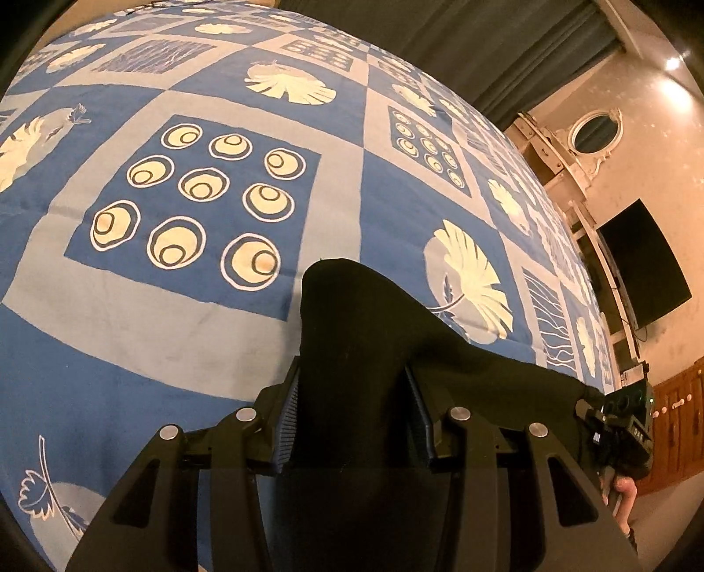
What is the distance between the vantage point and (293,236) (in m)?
0.163

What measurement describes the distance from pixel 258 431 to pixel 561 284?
589mm

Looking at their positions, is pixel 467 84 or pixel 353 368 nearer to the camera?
pixel 353 368

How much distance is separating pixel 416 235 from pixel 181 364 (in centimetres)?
20.0

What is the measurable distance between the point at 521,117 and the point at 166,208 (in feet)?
10.675

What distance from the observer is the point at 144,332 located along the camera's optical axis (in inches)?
3.84

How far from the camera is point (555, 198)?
171.4 centimetres

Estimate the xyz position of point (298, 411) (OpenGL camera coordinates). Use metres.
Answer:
(-0.021, -0.045, -0.097)

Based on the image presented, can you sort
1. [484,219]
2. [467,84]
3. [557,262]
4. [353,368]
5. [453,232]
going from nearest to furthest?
1. [353,368]
2. [453,232]
3. [484,219]
4. [557,262]
5. [467,84]

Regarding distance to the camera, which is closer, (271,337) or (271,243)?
(271,337)

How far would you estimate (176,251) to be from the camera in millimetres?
122

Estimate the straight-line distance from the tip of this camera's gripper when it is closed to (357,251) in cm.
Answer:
8.2

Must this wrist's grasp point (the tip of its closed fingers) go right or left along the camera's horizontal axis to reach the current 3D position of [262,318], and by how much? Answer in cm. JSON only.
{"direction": "left", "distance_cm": 4.5}

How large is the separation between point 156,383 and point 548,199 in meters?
1.311

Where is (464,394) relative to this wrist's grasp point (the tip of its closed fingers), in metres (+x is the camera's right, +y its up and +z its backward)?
(0.062, -0.020, -0.003)

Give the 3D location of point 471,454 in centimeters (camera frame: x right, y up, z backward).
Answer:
(3.0, -4.0, -5.4)

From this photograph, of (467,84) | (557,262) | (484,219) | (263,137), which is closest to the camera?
(263,137)

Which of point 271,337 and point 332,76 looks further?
point 332,76

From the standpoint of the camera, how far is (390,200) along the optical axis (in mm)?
233

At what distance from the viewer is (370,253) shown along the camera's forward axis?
188 mm

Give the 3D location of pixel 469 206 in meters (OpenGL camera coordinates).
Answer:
(0.159, 0.120, -0.328)

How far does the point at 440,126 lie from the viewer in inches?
18.40

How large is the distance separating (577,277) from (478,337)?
0.667 metres

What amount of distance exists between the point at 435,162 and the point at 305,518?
406 mm

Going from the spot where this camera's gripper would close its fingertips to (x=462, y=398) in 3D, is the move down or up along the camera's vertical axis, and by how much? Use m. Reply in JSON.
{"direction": "down", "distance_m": 0.022}

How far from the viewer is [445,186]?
31.5cm

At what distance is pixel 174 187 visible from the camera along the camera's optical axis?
0.444 feet
